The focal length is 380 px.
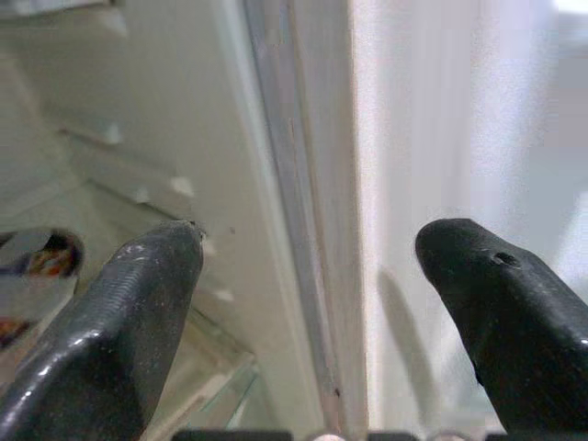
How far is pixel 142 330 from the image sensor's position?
0.066 meters

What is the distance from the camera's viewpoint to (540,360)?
6.1 centimetres

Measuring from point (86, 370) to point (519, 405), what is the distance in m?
0.073

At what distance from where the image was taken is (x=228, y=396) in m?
0.384

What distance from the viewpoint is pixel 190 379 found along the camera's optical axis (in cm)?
36.0

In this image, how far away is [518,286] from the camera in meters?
0.066

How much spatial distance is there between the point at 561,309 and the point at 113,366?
0.239ft

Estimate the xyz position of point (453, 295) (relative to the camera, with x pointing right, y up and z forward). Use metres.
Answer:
(0.037, -0.017, 0.087)

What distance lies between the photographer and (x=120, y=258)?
7.4 cm

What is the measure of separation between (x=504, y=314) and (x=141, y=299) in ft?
0.215

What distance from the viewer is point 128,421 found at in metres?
0.067

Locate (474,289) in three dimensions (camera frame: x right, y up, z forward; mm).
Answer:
(37, -14, 78)

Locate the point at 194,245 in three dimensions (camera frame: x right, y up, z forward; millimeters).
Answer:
(-26, -6, 96)

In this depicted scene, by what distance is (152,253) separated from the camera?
0.075 m

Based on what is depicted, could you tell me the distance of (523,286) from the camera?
0.216ft

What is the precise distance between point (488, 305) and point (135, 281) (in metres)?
0.067

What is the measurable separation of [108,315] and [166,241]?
2.5cm
